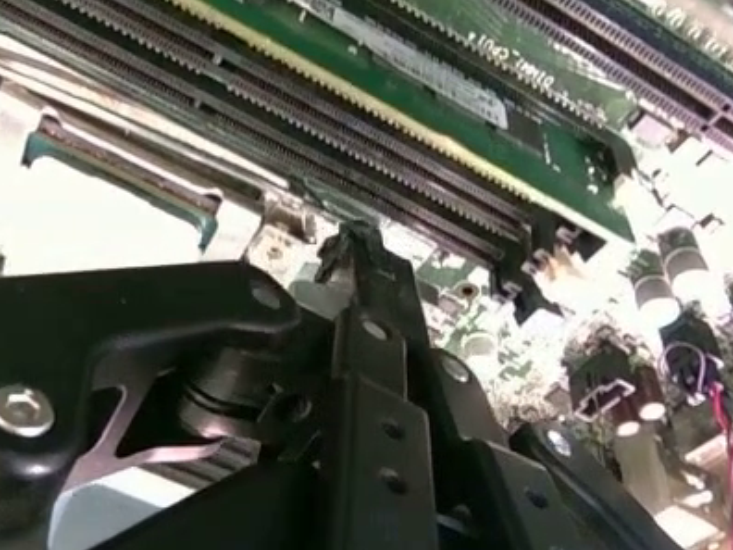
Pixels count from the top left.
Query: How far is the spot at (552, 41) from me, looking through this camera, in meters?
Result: 0.133 meters
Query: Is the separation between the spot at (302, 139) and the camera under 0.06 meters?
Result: no
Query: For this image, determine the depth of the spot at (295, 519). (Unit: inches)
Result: 3.1 inches
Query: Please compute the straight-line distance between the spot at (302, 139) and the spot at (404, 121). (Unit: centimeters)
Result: 4.2 centimeters
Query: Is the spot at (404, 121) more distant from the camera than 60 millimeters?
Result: yes
